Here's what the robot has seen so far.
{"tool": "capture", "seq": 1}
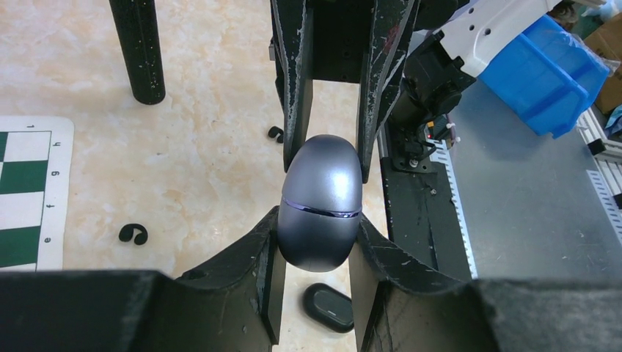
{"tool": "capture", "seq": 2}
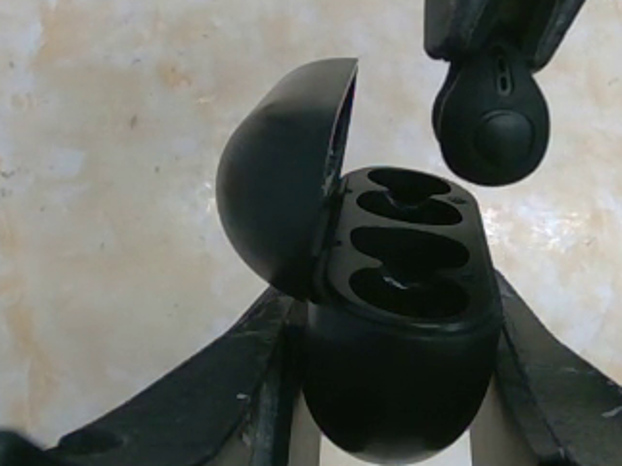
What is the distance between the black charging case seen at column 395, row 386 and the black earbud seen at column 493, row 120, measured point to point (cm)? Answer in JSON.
{"estimate_cm": 4.0}
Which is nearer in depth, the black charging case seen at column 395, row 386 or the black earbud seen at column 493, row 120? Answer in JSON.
{"estimate": "black charging case"}
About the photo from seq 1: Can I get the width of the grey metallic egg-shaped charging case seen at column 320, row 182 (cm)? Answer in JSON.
{"estimate_cm": 2.5}
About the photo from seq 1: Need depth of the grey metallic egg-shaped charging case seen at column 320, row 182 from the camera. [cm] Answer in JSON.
{"estimate_cm": 9.7}
